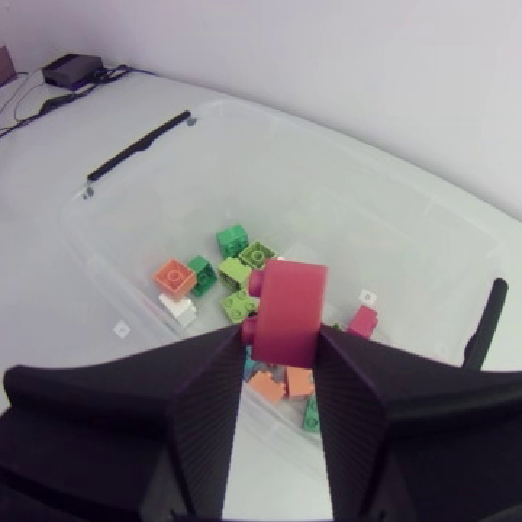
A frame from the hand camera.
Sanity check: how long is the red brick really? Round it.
3 cm.
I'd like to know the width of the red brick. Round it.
2 cm.
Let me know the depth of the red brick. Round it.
9 cm.
